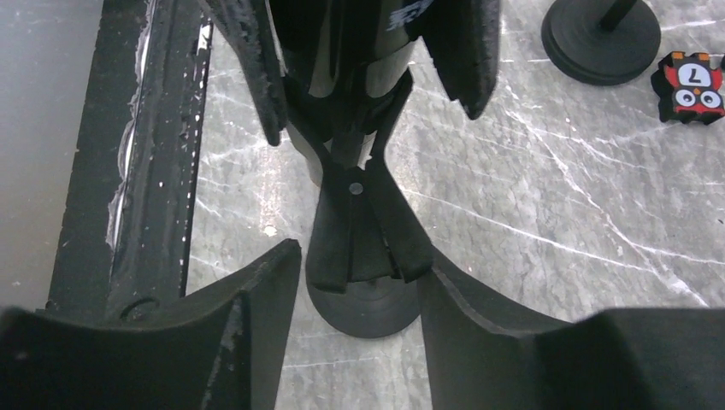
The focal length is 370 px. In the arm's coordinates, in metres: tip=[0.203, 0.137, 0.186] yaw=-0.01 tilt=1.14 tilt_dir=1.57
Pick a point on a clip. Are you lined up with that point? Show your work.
Clip: at (359, 231)
Going straight down, the gripper lands at: (354, 249)
Gap right in the image: about 0.003 m
Gap up in the image: about 0.002 m
Image right, in the arm's axes = (cos(yaw), sin(yaw)) = (cos(-0.01), sin(-0.01)) = (1.000, -0.010)
Image up, in the arm's axes = (-sin(yaw), cos(yaw)) = (0.010, 1.000)
Move = gap right * image right + gap up * image up = 0.003 * (1.000, -0.010) + 0.002 * (0.010, 1.000) = (0.003, 0.002) m
New position = tip + move = (0.203, 0.137) + (0.003, 0.002) = (0.206, 0.139) m
Distance to move = sqrt(0.003^2 + 0.002^2) = 0.004 m
Lined up (within 0.02 m)? 0.004 < 0.02, so yes
